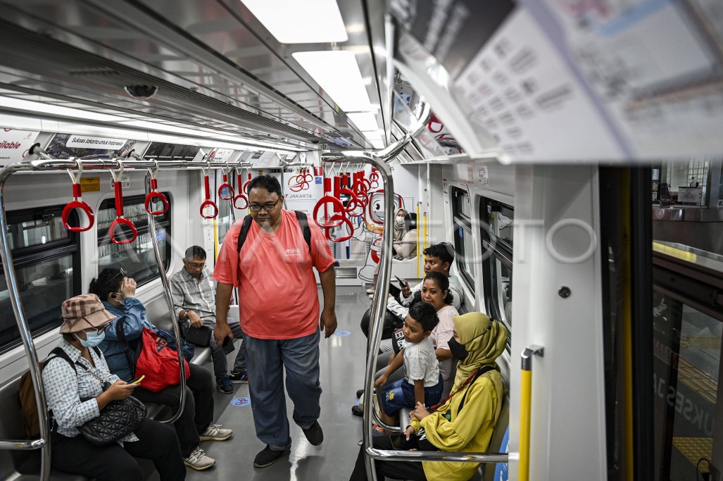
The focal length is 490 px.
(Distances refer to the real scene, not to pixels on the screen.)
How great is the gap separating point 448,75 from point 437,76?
0.10 m

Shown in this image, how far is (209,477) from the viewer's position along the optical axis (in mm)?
3536

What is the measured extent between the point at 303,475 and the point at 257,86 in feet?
9.49

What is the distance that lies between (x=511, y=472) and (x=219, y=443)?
2.97 metres

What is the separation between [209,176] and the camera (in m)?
7.32

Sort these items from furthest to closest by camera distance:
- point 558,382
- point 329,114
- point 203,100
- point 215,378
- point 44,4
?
point 215,378, point 329,114, point 203,100, point 558,382, point 44,4

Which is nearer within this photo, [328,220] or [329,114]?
[329,114]

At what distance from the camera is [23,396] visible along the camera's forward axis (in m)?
3.05

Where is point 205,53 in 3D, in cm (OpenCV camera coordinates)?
(-38, -46, 120)

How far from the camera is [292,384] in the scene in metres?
3.73

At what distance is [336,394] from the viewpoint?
16.1ft

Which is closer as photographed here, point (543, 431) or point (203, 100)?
point (543, 431)

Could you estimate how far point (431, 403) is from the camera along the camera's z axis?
321 centimetres

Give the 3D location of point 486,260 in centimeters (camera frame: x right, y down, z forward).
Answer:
(107, 17, 431)

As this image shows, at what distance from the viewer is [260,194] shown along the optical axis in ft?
11.0

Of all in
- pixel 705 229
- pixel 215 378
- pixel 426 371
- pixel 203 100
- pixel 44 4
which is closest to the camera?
pixel 44 4

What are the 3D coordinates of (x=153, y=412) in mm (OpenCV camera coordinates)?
(-1596, 1318, 3728)

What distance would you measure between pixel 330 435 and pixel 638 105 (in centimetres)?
409

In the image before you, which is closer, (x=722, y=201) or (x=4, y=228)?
(x=4, y=228)

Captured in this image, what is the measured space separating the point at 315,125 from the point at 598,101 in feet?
8.89

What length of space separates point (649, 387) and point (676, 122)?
3.87 feet

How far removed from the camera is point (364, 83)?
5.63 feet

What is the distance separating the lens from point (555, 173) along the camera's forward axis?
1407 millimetres
